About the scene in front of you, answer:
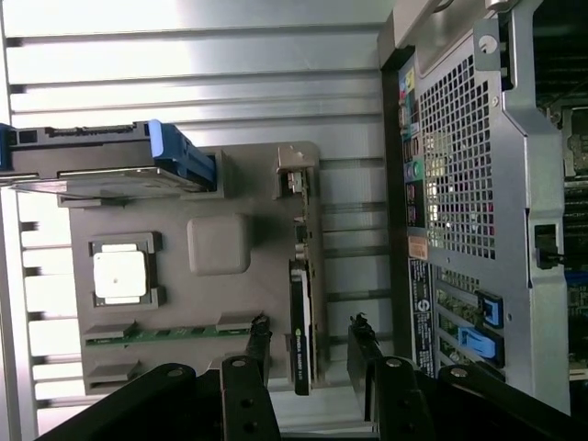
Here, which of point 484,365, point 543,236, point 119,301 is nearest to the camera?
point 543,236

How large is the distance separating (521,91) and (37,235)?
0.373 m

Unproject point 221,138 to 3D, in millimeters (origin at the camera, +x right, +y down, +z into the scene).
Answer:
(-63, -76, 318)

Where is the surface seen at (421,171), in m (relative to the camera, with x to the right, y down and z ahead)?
(0.096, -0.040, 0.272)

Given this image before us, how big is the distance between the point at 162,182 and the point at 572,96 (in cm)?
34.1

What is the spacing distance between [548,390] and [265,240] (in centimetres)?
21.6

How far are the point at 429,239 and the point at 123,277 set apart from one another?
24.3 cm

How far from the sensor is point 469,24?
0.622ft

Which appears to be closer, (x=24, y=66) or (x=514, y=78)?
(x=514, y=78)

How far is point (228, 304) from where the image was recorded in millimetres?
315

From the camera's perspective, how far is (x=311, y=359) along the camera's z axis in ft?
0.811

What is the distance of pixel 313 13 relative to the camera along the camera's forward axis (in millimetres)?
316

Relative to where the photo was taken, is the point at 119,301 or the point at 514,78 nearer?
the point at 514,78

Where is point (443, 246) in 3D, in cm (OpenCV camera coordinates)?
(10.1, 1.5, 24.4)

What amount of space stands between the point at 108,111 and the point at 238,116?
4.48 inches

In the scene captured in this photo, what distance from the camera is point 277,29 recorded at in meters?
0.316

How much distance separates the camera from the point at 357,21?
31.7 cm

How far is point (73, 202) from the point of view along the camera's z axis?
0.271m

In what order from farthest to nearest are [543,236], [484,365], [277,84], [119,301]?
[277,84] > [119,301] > [484,365] > [543,236]

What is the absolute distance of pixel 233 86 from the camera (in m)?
0.317

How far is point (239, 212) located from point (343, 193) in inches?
3.67

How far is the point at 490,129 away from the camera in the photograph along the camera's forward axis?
0.180 meters

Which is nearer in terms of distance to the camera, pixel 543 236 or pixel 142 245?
pixel 543 236
